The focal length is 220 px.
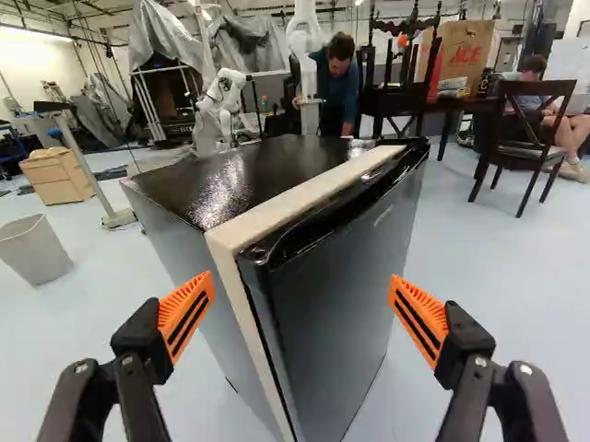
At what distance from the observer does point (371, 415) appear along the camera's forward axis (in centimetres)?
72.9

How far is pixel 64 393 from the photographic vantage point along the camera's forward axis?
8.5 centimetres

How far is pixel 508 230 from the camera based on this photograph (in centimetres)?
151.3

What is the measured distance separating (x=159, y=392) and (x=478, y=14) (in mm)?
9412

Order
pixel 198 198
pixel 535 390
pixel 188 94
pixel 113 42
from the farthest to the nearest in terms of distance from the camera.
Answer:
pixel 113 42, pixel 188 94, pixel 198 198, pixel 535 390

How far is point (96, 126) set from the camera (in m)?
5.348

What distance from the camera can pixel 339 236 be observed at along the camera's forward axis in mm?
261

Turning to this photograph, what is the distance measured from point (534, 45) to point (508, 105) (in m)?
2.351

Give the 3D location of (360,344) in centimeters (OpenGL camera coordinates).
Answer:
(12.9, -26.0, -50.2)

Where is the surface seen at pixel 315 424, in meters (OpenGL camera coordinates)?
(0.023, -0.380, -0.429)

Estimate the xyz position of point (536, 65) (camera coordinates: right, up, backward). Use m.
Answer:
(2.594, 1.849, -2.315)

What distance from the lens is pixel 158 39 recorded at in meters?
3.867

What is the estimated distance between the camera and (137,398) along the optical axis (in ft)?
0.283

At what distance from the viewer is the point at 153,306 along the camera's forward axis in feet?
0.413

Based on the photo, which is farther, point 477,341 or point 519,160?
point 519,160

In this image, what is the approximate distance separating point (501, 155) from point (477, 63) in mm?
1035

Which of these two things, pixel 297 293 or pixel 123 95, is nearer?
pixel 297 293

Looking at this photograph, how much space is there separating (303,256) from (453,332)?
13.5cm

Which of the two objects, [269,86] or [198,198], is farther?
[269,86]

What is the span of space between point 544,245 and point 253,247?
1.942 meters

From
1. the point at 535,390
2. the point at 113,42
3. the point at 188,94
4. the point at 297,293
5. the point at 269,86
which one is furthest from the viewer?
the point at 113,42

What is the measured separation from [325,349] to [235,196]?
0.881ft

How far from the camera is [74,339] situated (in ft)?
3.468
